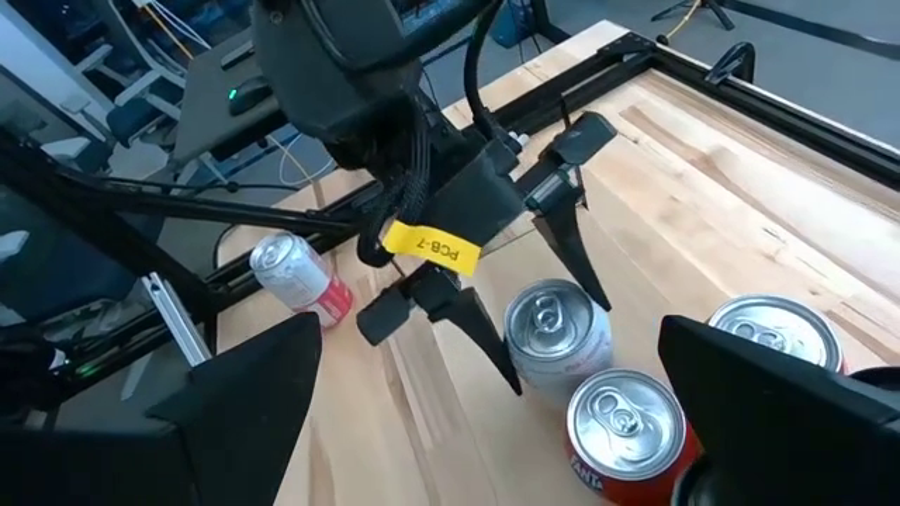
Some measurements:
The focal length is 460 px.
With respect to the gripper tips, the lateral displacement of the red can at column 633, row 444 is 7.1 cm right.
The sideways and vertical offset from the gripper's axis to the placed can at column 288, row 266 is 19.1 cm left and 12.6 cm down.
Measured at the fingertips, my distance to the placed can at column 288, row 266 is 41.7 cm.
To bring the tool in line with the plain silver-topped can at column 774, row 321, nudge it right.
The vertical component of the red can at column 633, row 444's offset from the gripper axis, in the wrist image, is 10.3 cm down.
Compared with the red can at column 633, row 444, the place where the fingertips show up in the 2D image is higher.
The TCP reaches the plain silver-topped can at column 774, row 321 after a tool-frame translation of 14.6 cm right, 5.5 cm down and 10.3 cm forward.
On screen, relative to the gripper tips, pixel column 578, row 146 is higher.
